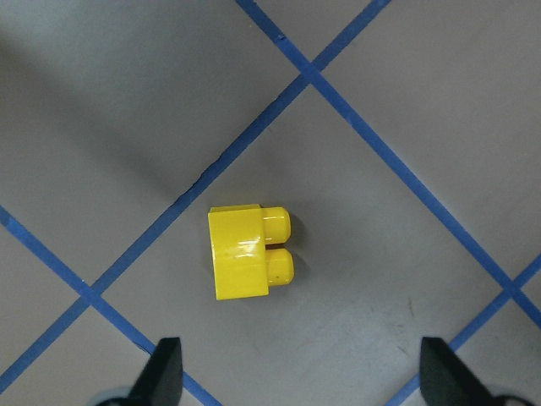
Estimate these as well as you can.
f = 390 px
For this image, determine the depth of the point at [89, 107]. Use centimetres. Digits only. 29.0
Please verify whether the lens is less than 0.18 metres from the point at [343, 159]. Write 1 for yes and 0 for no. 0
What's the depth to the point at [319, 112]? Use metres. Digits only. 0.299
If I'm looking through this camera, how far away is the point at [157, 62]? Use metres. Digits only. 0.288
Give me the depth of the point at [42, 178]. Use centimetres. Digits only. 29.3
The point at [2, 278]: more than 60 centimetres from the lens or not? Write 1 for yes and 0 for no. 0
